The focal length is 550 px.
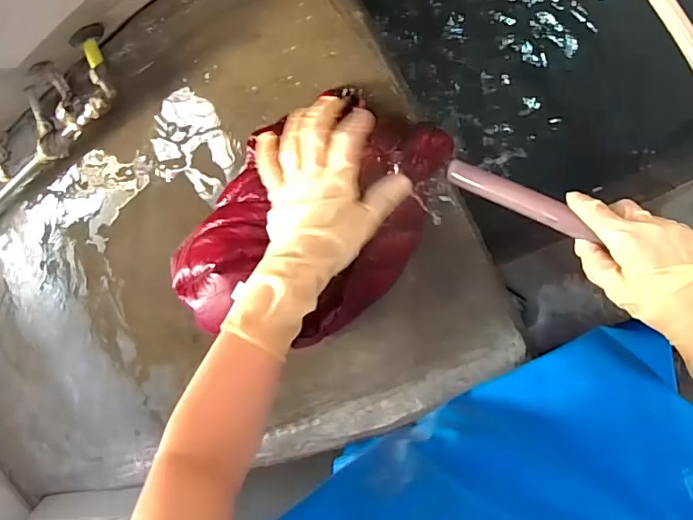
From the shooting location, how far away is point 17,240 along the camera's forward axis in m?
0.777

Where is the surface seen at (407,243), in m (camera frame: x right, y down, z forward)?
(0.064, -0.017, 0.577)

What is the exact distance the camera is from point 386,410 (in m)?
0.672

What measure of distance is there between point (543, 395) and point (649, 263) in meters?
0.191

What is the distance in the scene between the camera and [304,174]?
1.600 feet

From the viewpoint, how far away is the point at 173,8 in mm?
558

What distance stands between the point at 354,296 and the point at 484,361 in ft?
0.565

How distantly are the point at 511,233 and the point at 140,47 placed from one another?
1.644 ft

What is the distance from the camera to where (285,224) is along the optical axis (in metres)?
0.488

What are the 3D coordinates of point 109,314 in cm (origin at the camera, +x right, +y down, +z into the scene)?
(-35.4, 8.9, 76.8)

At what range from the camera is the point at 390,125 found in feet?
1.784

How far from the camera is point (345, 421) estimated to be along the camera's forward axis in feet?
2.276

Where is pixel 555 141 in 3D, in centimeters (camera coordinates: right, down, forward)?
(27.5, -15.4, 67.8)

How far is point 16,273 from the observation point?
80.8 cm

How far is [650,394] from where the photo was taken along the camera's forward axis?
403 millimetres
